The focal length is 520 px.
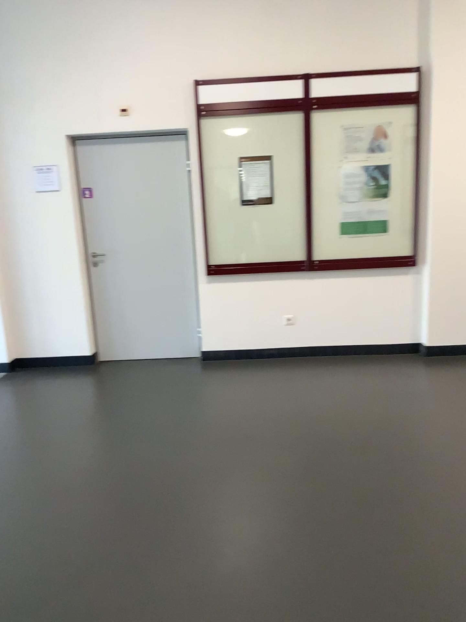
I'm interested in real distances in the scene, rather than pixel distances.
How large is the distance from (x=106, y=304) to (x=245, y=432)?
2161 mm

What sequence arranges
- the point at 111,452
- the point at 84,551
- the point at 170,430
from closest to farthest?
the point at 84,551 < the point at 111,452 < the point at 170,430

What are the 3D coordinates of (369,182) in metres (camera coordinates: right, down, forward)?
(1.14, -1.07, 4.35)

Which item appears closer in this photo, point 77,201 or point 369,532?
point 369,532

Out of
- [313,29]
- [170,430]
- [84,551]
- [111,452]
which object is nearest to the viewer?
[84,551]

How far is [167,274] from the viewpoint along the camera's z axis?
4711 mm

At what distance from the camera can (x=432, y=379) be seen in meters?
3.99

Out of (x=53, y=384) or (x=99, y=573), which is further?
(x=53, y=384)

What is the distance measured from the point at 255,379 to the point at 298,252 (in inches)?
46.2

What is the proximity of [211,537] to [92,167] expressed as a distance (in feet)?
11.2

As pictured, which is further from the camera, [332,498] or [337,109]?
[337,109]

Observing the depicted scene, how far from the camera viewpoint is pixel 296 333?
4.69 metres

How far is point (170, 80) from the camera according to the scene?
426 cm

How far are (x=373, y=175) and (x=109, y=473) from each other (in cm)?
314

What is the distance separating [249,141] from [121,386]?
2286 mm

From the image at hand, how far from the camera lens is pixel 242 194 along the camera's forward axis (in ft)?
14.5

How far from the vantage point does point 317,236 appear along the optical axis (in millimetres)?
4469

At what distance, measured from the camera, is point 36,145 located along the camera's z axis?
441 cm

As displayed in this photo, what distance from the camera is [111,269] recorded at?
4723 millimetres

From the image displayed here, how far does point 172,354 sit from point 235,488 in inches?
94.4

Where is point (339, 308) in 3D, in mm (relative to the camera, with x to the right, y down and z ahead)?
(946, -5, 4617)

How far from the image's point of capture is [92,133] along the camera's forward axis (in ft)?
14.3

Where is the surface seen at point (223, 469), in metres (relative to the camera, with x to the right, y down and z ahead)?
(-0.06, 0.86, 2.79)
